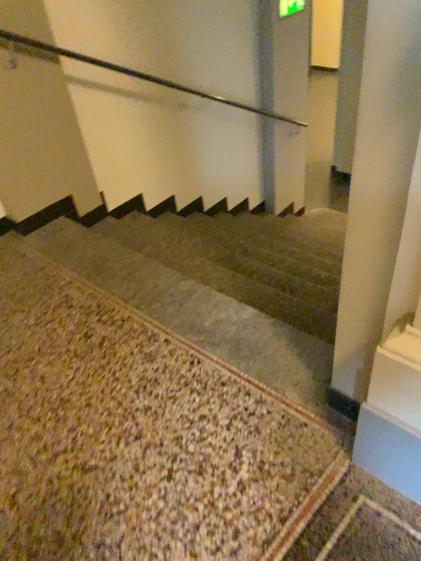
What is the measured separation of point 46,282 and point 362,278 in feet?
5.30

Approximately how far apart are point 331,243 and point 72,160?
2.07 meters

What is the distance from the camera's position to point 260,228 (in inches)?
153

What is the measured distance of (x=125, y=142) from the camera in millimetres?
3092

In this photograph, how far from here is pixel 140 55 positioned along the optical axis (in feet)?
9.62

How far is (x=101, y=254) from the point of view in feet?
7.83

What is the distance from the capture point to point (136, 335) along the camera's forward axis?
1.91 meters

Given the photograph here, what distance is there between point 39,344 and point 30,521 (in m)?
0.74

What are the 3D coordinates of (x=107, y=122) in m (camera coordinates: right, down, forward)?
(-0.64, -0.96, 2.92)

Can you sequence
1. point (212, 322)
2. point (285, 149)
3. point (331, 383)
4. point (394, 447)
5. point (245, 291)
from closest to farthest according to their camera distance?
point (394, 447)
point (331, 383)
point (212, 322)
point (245, 291)
point (285, 149)

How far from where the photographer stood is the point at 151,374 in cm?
174

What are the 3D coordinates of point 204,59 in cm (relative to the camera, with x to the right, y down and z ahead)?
(-4, -158, 340)

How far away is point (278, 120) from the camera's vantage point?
4145 millimetres

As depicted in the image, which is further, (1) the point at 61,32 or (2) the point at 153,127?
(2) the point at 153,127

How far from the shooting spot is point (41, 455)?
152cm

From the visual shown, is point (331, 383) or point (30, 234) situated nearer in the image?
point (331, 383)

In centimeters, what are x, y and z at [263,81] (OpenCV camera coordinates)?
(46, -165, 394)

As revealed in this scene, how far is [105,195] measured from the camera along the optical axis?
3.13 meters

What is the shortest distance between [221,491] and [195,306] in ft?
2.66

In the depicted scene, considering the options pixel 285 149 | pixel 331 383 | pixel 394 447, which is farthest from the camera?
pixel 285 149

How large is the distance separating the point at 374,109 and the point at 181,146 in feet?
9.14

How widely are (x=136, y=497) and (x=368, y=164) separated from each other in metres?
1.13

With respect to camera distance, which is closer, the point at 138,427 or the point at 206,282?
the point at 138,427
